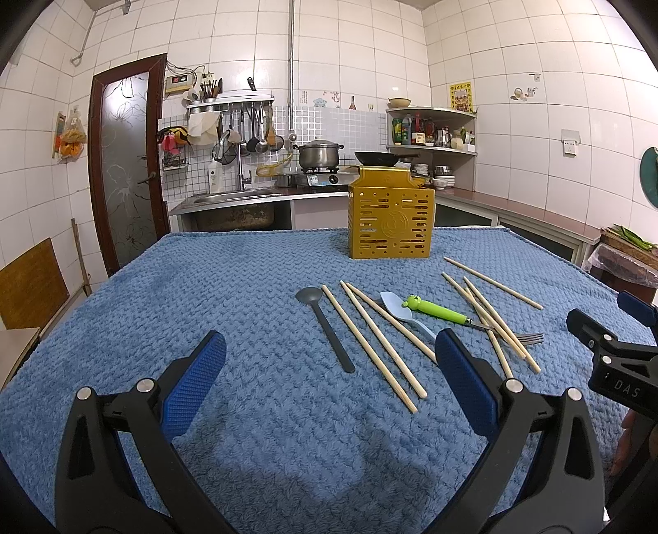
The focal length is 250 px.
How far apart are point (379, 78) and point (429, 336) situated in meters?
2.210

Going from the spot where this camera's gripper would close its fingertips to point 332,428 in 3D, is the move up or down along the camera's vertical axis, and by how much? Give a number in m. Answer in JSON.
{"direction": "down", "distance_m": 0.087}

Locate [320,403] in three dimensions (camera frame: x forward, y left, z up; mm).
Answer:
(180, 7, -113)

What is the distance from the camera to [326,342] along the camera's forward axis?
0.252m

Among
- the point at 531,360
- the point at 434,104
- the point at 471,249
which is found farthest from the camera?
the point at 434,104

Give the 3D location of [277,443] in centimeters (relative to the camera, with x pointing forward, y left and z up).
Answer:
(14.4, 3.6, -12.9)

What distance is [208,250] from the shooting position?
518 millimetres

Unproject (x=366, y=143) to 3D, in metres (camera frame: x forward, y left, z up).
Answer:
(1.887, -0.305, 0.955)

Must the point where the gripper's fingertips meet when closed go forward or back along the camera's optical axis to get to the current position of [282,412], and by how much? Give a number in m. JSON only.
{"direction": "forward", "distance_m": 0.039}

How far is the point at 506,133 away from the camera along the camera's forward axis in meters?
1.337

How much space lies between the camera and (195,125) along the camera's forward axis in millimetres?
1241

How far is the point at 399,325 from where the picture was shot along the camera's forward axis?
0.268m

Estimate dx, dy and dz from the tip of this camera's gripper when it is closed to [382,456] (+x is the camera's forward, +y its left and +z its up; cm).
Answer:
(0.1, -3.7, -9.8)

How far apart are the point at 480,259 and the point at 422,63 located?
2.398 m

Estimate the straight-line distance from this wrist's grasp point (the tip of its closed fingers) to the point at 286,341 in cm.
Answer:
13.9

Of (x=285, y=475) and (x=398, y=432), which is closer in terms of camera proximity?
(x=285, y=475)

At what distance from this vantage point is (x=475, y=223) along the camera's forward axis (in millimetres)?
1241

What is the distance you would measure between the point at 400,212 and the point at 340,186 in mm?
1019

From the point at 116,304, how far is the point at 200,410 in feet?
0.872

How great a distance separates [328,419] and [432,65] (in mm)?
2748

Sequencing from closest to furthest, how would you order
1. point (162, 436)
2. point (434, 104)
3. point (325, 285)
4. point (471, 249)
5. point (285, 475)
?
point (162, 436), point (285, 475), point (325, 285), point (471, 249), point (434, 104)

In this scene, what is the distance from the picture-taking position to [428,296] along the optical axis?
0.331 meters

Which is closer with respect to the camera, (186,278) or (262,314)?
(262,314)

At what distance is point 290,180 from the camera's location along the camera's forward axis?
161.4 cm

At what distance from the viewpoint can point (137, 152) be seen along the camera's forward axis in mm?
1288

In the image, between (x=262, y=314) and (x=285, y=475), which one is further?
(x=262, y=314)

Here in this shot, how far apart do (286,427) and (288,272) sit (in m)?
0.279
